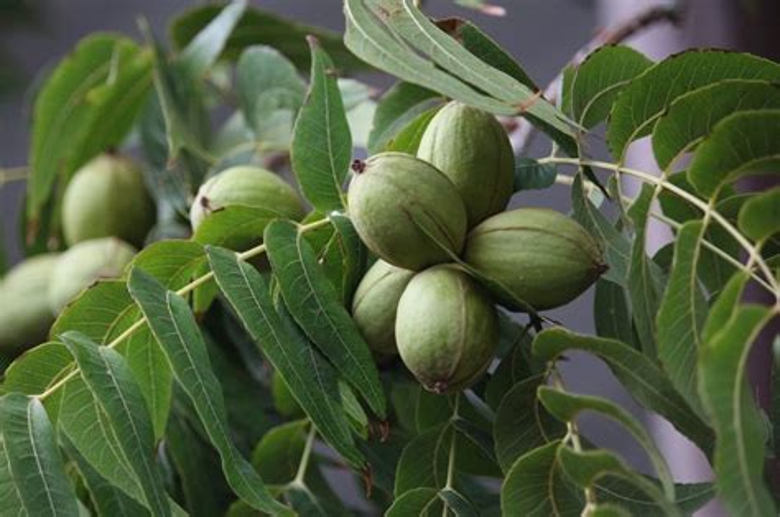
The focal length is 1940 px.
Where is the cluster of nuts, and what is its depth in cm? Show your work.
Location: (468, 231)
Opposite edges: (448, 392), (464, 106)
Span in the image = √((464 − 448)² + (392 − 106)²) = 286 px
Real span ≈ 8.8 cm
Depth = focal length × real span ÷ span in the image = 1940 × 8.8 ÷ 286 = 59.7 cm
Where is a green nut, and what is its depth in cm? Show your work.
Location: (535, 257)
Opposite edges: (466, 242), (604, 270)
Span in the image = √((604 − 466)² + (270 − 242)²) = 141 px
Real span ≈ 4.3 cm
Depth = focal length × real span ÷ span in the image = 1940 × 4.3 ÷ 141 = 59.2 cm
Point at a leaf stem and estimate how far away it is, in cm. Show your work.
Location: (181, 293)
Opposite edges: (37, 395), (326, 218)
Span in the image = √((326 − 37)² + (395 − 218)²) = 339 px
Real span ≈ 11.0 cm
Depth = focal length × real span ÷ span in the image = 1940 × 11.0 ÷ 339 = 62.9 cm
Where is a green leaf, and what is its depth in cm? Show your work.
Location: (287, 351)
Opposite edges: (216, 249), (362, 465)
Span in the image = √((362 − 216)² + (465 − 249)²) = 261 px
Real span ≈ 8.0 cm
Depth = focal length × real span ÷ span in the image = 1940 × 8.0 ÷ 261 = 59.5 cm
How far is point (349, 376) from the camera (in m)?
0.60
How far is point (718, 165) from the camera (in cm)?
55.9
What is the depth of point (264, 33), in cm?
86.4
